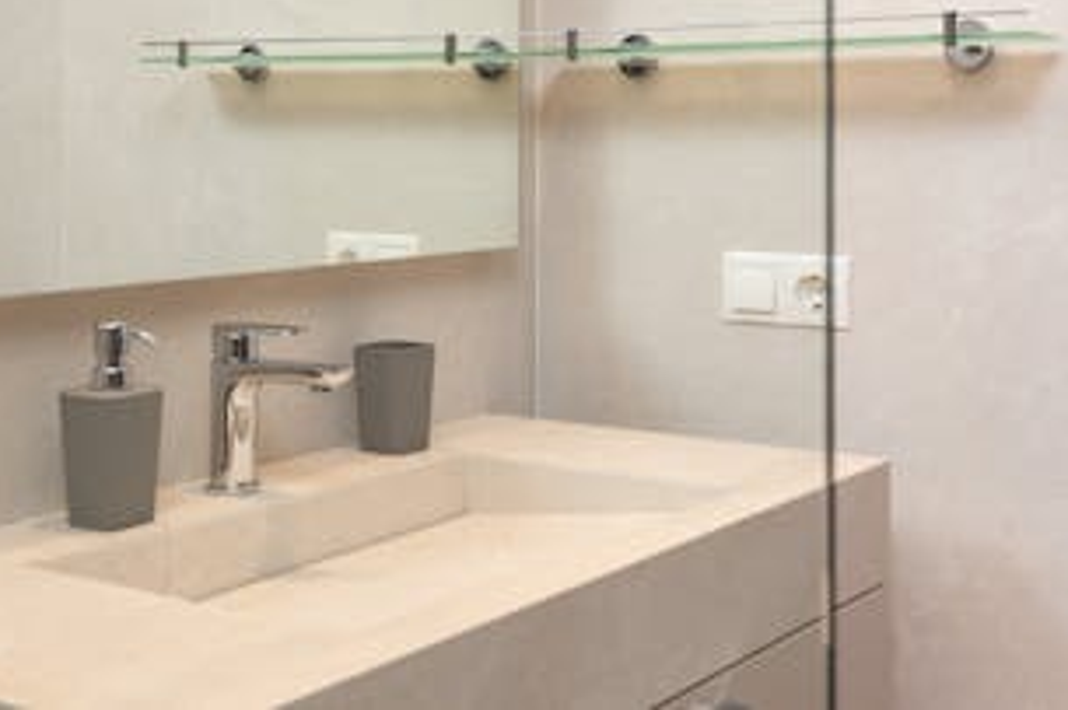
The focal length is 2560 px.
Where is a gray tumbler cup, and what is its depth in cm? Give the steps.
Pixel: (393, 396)
Opposite edges: (393, 452), (397, 341)
Span in pixels = √((397 − 393)² + (452 − 341)²) = 111 px
Actual span ≈ 11.4 cm
Depth = focal length × actual span ÷ span in pixels = 2560 × 11.4 ÷ 111 = 262.9 cm
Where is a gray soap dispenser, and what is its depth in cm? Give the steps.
Pixel: (113, 435)
Opposite edges: (110, 526), (117, 323)
Span in pixels = √((117 − 110)² + (526 − 323)²) = 203 px
Actual span ≈ 17.9 cm
Depth = focal length × actual span ÷ span in pixels = 2560 × 17.9 ÷ 203 = 225.7 cm
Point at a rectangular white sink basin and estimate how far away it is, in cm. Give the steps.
Pixel: (376, 519)
Opposite edges: (54, 561), (712, 491)
Span in pixels = √((712 − 54)² + (561 − 491)²) = 662 px
Actual span ≈ 63.3 cm
Depth = focal length × actual span ÷ span in pixels = 2560 × 63.3 ÷ 662 = 244.8 cm
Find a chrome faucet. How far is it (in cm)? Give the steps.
Pixel: (246, 396)
Opposite edges: (215, 491), (278, 323)
Span in pixels = √((278 − 215)² + (491 − 323)²) = 179 px
Actual span ≈ 17.0 cm
Depth = focal length × actual span ÷ span in pixels = 2560 × 17.0 ÷ 179 = 243.1 cm
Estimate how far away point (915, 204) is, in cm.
274.7
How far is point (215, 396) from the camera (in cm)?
241.6
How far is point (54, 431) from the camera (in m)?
2.304
